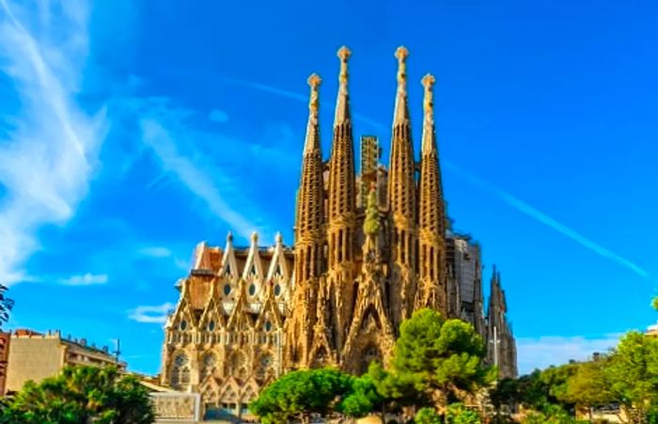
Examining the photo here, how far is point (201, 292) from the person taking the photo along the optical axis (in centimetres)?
6169

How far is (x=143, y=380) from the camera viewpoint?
166 ft

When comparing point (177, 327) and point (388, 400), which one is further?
point (177, 327)

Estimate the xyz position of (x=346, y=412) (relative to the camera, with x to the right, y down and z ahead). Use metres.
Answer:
(0.81, 9.36, 37.78)

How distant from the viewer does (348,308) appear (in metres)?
54.9

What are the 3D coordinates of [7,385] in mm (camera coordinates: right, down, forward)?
(-18667, 10083, 46875)

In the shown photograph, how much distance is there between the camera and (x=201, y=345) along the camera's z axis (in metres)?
57.4

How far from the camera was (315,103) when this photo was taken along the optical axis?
6128cm

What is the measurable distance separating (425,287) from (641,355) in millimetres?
23092

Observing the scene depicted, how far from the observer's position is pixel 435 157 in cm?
5944

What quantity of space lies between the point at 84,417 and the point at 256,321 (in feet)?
91.6

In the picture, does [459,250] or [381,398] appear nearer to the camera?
[381,398]

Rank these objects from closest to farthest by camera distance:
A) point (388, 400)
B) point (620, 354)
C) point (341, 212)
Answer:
point (620, 354) → point (388, 400) → point (341, 212)

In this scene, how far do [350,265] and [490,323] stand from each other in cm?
1433

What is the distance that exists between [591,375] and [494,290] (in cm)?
2556

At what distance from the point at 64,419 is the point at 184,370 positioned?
2890cm

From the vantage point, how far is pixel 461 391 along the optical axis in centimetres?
4081

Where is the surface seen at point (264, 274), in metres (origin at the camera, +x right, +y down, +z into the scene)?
(-5.09, 4.98, 63.88)

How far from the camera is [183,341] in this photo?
5781cm

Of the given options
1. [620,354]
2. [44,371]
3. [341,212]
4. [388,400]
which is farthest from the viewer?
[341,212]

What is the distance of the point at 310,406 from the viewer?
37.4m

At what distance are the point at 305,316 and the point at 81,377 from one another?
2339cm
